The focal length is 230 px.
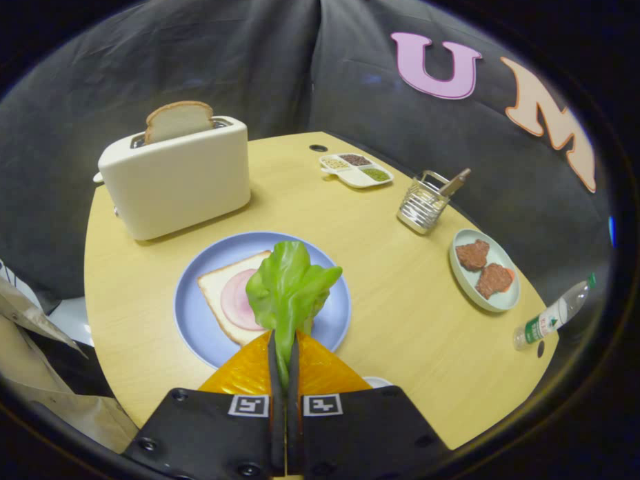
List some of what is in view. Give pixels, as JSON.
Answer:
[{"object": "leafy greens", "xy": [289, 287]}]

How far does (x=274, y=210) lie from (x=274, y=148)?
12.45 inches

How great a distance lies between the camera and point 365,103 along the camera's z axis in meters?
0.626

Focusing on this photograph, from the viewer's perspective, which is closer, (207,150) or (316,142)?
(207,150)

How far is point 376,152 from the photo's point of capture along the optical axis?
71.9 centimetres

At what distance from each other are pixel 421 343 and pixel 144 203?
0.441 meters

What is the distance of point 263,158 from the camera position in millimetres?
541

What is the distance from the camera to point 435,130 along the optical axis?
1.707 feet

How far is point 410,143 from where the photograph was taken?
61.3 centimetres

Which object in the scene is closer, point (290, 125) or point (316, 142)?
point (316, 142)

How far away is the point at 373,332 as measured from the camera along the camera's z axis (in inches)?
10.64

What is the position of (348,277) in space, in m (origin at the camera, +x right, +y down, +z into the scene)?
(0.043, 0.062, 0.325)

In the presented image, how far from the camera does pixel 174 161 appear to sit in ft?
0.727

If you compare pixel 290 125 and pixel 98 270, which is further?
pixel 290 125

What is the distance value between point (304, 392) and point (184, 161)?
0.969ft

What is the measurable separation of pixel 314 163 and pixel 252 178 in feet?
0.602

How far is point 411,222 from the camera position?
0.414m

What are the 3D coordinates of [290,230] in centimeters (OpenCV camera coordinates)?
(-4.8, -1.8, 37.1)
